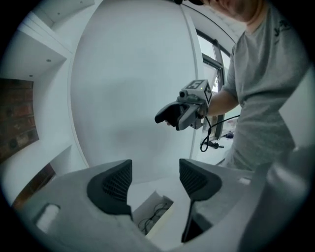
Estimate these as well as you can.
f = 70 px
Q1. which one is more distant the point at (199, 155) or the point at (182, 127)
A1. The point at (199, 155).

Q2. Order the point at (141, 121) and the point at (194, 152) by distance to the camera: which is closest?
A2. The point at (141, 121).

Q3. Where along the depth axis is the point at (153, 129), counting from the camera?
A3. Roughly 22.5 inches.

Q4. Where along the depth axis is the point at (221, 128), counting from the camera?
A4. Roughly 49.5 inches.

Q5. What distance is there between the point at (153, 129) and the point at (221, 128)?
A5. Roughly 59.9 inches.

Q6. How far would I have to move to get from the point at (194, 152) to the point at (199, 155) in a straight line?
A6. Roughly 14.9 inches.

